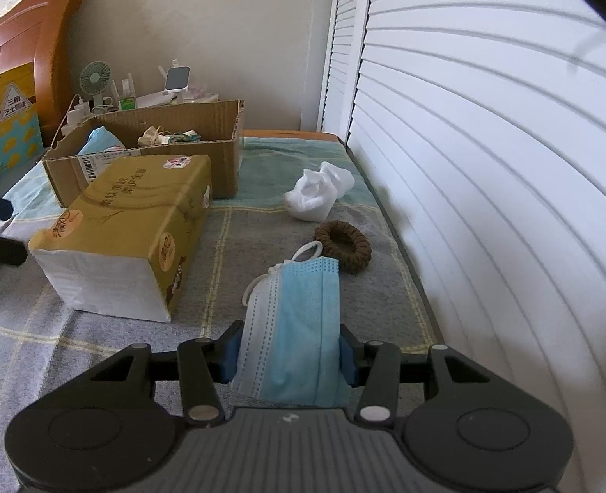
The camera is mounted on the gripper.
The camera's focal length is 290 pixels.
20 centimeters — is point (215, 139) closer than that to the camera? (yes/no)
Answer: no
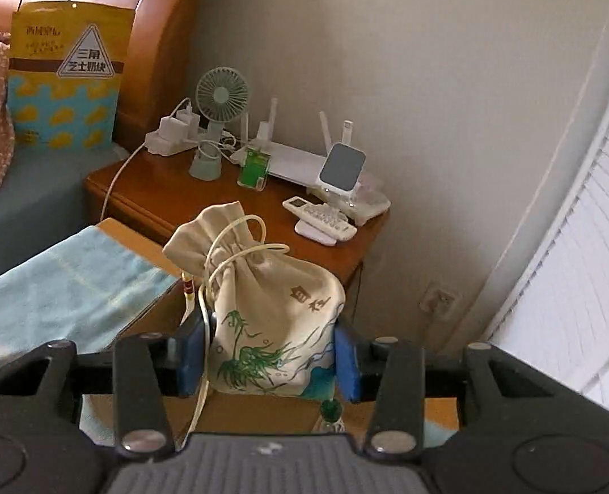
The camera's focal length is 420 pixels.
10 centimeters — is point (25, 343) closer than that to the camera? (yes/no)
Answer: no
